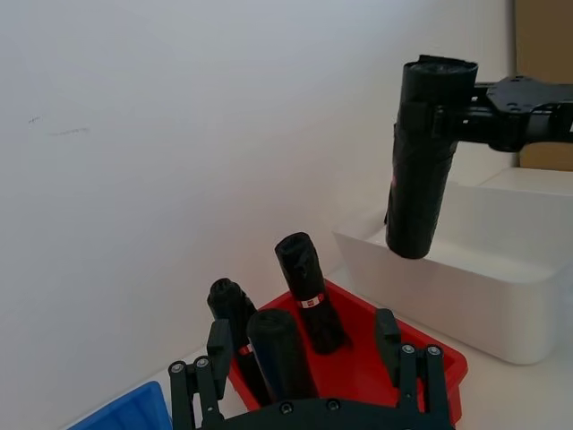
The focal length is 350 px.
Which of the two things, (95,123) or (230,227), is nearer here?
(95,123)

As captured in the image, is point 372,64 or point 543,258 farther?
point 372,64

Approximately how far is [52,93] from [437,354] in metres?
0.463

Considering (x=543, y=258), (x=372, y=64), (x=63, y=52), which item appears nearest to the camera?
(x=63, y=52)

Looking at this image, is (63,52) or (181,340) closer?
(63,52)

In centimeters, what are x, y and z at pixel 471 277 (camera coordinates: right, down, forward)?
(18.4, 6.7, 35.3)

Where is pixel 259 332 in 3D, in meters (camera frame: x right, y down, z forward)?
(-0.023, 0.096, 0.275)

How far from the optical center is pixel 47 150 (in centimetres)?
40.8

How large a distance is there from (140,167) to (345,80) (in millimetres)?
354

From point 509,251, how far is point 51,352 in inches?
25.35

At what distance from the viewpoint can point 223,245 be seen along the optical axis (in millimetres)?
533

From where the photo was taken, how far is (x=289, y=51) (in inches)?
20.89

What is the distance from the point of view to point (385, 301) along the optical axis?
1.644 feet

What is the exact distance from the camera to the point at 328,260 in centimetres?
63.5

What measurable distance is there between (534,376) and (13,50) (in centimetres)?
64.6

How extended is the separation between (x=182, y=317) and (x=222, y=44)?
0.394 m

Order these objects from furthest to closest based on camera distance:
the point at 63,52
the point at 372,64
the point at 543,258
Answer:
1. the point at 372,64
2. the point at 543,258
3. the point at 63,52

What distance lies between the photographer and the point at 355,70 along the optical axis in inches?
23.30

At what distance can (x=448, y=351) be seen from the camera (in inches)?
12.64

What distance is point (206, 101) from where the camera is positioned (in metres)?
0.486

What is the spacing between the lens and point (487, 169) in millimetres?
805

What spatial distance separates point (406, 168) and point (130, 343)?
0.440 meters

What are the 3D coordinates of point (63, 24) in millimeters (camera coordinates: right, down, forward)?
(-255, -211, 397)
